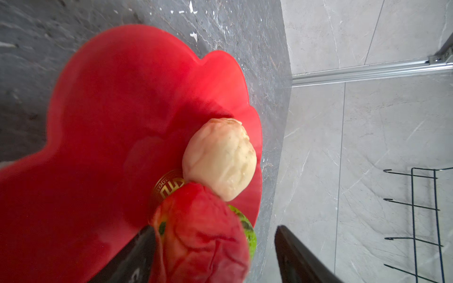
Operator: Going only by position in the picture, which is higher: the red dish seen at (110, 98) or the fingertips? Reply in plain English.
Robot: In the picture, the red dish seen at (110, 98) appears higher than the fingertips.
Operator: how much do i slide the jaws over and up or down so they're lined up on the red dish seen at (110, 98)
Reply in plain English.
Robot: Go 4.9 cm left and 7.1 cm up.
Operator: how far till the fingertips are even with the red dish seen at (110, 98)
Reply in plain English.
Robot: Approx. 1.4 cm.
